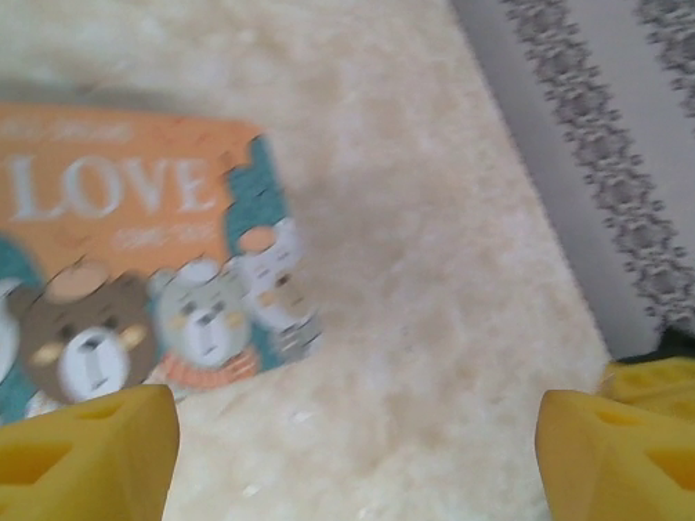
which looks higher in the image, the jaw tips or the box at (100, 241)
the box at (100, 241)

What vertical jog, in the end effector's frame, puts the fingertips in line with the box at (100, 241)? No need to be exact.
3 cm down

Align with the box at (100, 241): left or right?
left

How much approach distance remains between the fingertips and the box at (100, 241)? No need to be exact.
12 cm

